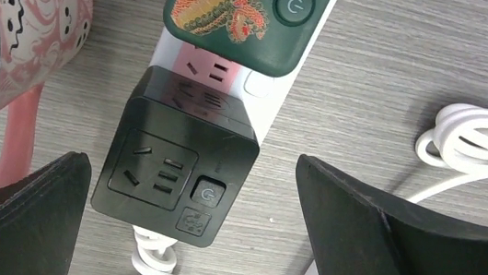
<question>Is the white power strip seen at [275, 107] located up or down from the black plug block seen at [177, 168], as seen in the picture?
1. down
2. up</question>
<answer>2</answer>
<question>Is the white power strip seen at [275, 107] positioned on the right of my jaws?
1. No
2. Yes</question>
<answer>2</answer>
<question>On the image's horizontal axis, does the black plug block seen at [177, 168] fall left or right of the white power strip seen at [275, 107]?
1. left
2. right</question>
<answer>1</answer>
